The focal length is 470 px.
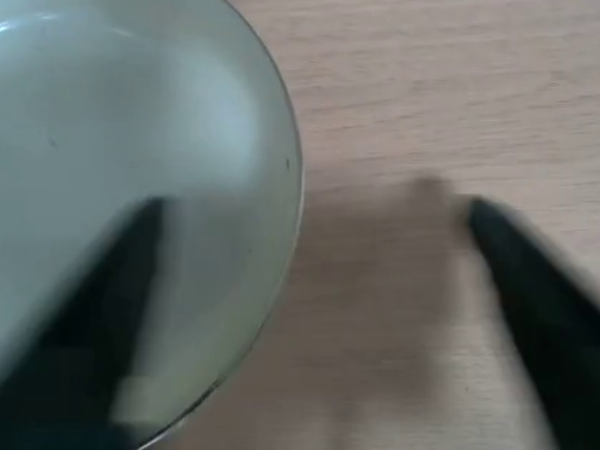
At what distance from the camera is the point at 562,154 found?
149 millimetres

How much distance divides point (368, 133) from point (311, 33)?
44 mm

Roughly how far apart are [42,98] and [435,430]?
15.6 centimetres

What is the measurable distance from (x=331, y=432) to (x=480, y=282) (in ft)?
0.196

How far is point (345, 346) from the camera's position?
133 mm

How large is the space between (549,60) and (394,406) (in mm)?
124

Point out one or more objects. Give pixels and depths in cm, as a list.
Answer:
- smaller pale shallow bowl (46, 205): 14.2 cm

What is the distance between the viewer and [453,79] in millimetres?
158

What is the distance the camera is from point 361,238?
0.466 feet

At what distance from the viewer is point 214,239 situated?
13.5cm

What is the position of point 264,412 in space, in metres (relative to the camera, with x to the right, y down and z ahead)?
(-0.010, 0.052, 0.129)

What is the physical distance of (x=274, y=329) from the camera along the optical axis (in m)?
0.135

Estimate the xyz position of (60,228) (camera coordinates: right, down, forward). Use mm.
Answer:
(-73, 1, 140)

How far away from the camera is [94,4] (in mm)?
149

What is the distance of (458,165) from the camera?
0.149 m
